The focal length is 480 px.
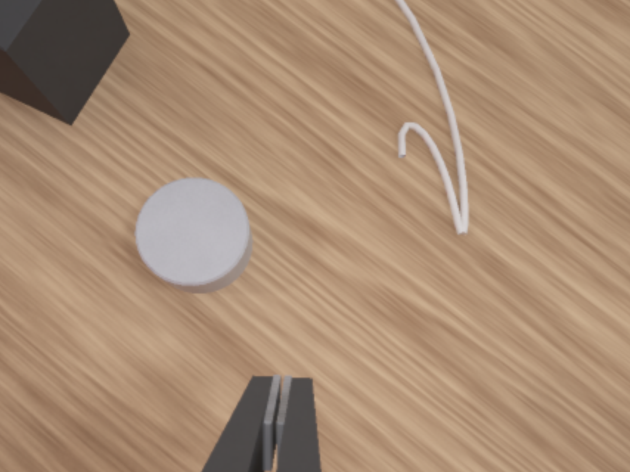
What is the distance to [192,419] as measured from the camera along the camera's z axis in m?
0.197

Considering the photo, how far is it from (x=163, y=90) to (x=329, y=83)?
8.2cm

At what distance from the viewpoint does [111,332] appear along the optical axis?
8.09 inches

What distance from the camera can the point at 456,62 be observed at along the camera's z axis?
0.828 feet

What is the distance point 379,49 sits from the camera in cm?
25.2

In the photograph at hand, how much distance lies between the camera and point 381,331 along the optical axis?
0.212 m

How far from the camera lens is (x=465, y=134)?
0.242m

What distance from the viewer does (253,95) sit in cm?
24.1

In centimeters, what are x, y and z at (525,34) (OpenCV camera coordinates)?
(11.1, -10.4, 25.9)

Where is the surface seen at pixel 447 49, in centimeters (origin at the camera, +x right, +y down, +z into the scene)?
(6.8, -9.5, 25.4)

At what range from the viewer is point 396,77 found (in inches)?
9.77

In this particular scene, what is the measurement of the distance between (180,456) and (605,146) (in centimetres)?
25.0
